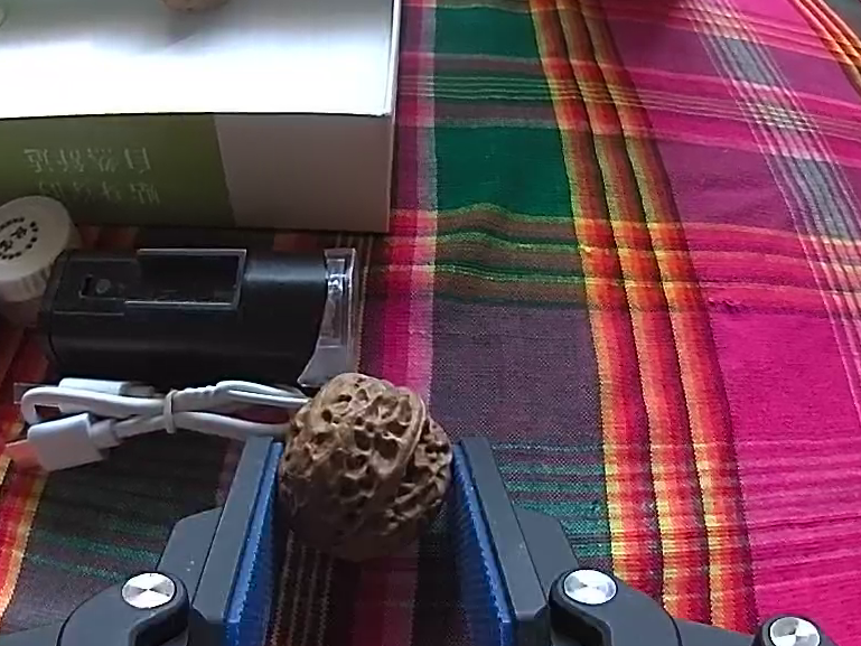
The walnut at (365, 465) measures 3.1 centimeters across.
